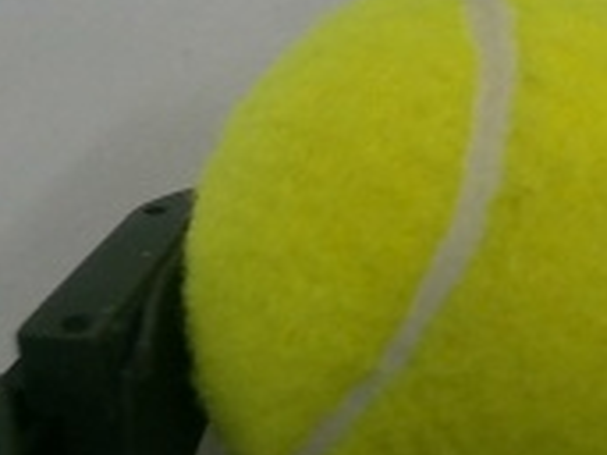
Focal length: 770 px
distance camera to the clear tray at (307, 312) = not found
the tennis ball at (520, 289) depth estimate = 5.3 centimetres
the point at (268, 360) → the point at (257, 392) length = 0.3 centimetres
